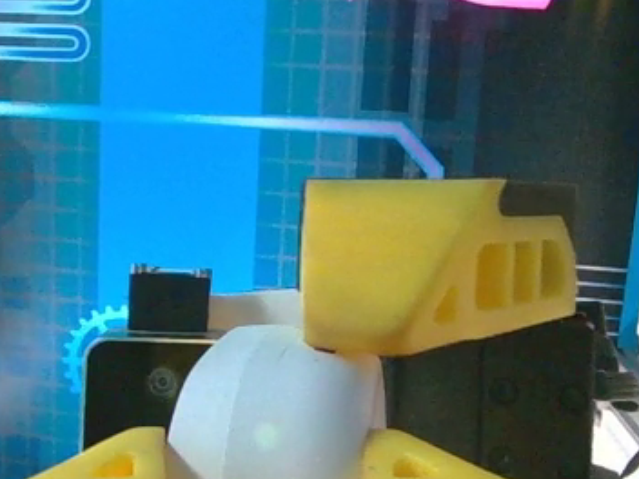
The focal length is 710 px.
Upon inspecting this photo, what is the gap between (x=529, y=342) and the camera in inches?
7.09

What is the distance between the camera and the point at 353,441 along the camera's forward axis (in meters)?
0.09

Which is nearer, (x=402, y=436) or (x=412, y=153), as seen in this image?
(x=402, y=436)

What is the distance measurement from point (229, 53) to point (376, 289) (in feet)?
2.40

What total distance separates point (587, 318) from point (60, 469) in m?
0.14

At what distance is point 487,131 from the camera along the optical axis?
79.2 cm

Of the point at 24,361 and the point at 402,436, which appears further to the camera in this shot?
the point at 24,361

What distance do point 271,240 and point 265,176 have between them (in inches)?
2.92

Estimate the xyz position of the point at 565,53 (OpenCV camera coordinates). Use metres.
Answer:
(0.262, -0.199, 0.773)

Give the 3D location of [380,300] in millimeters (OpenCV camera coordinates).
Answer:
(8, 8, 99)

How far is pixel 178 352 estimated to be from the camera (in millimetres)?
185

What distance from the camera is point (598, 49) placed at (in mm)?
771

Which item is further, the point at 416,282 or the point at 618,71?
the point at 618,71

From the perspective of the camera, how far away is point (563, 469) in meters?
0.18

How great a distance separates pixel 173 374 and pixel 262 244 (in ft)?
2.11

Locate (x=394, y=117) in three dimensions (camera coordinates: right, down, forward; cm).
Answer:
(8.2, -13.6, 79.3)

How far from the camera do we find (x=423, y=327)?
0.337ft

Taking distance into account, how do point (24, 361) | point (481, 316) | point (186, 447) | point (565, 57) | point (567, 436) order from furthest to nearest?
point (24, 361)
point (565, 57)
point (567, 436)
point (481, 316)
point (186, 447)

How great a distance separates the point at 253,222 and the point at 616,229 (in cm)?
40.1

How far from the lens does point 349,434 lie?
8.8cm

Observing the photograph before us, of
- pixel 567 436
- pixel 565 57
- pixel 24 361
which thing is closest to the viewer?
pixel 567 436

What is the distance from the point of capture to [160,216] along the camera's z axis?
82.8 cm

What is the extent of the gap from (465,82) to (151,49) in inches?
13.93
